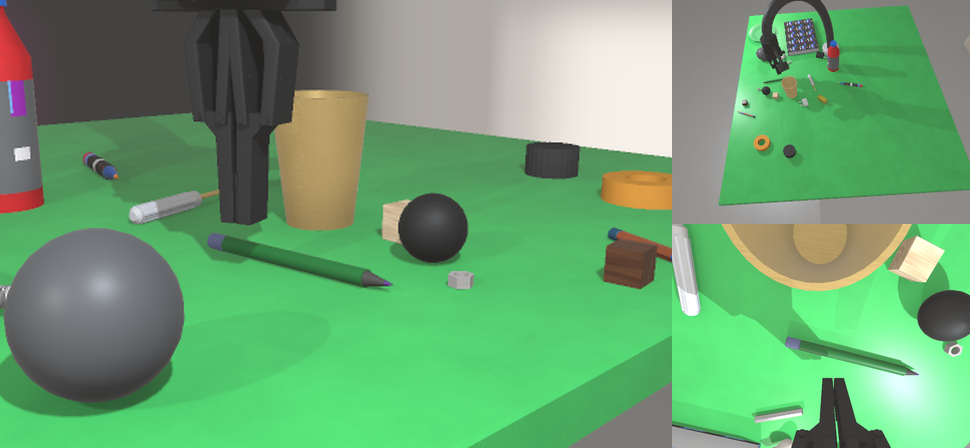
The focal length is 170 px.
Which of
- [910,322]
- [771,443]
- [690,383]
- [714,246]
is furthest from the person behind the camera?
[771,443]

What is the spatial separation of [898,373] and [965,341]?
0.076 meters

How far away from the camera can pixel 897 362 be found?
184 millimetres

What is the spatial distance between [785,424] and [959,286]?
240 millimetres

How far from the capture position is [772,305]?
16.4 centimetres

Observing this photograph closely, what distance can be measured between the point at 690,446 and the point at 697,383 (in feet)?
0.257

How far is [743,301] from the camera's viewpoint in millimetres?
163

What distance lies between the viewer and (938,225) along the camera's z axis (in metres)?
0.141

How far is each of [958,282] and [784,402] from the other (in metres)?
0.217

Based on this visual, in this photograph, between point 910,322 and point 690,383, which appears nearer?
point 910,322

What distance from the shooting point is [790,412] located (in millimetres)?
202

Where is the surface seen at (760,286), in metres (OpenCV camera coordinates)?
(-0.056, -0.045, 0.159)

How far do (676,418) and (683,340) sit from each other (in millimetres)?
112

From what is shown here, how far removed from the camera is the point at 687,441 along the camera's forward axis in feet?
0.678

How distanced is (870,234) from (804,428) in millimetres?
219

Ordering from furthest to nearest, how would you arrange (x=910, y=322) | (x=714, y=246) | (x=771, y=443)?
(x=771, y=443), (x=910, y=322), (x=714, y=246)

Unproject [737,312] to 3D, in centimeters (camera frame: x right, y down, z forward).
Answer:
(-8.1, -2.2, 16.7)

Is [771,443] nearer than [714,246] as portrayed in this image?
No

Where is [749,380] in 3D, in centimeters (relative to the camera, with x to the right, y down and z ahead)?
(-8.1, 5.0, 19.4)

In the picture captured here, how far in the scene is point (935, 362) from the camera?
18.4cm

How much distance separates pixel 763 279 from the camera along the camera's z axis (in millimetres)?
156

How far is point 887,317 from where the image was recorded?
0.168 metres

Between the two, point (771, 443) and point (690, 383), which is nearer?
point (690, 383)
